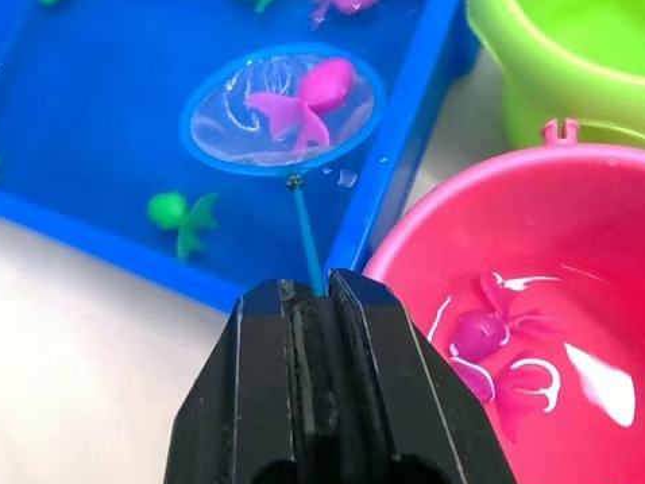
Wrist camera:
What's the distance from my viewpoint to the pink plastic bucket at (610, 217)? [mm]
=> Roughly 162 millimetres from the viewpoint.
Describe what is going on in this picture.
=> A black gripper holds a small round scoop with a pink toy fish on it over a blue tray, with a pink bucket and a green bucket beside it.
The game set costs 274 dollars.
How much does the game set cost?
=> The game set costs 274 dollars.
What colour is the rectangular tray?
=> The tray is blue.
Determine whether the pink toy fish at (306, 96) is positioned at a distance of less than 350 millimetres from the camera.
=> yes
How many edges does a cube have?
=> Twelve edges
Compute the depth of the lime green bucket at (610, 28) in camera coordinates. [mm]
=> I'd estimate 234 millimetres.
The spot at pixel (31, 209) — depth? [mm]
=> The spot at pixel (31, 209) sits about 217 millimetres away.
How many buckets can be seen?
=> There are two buckets.
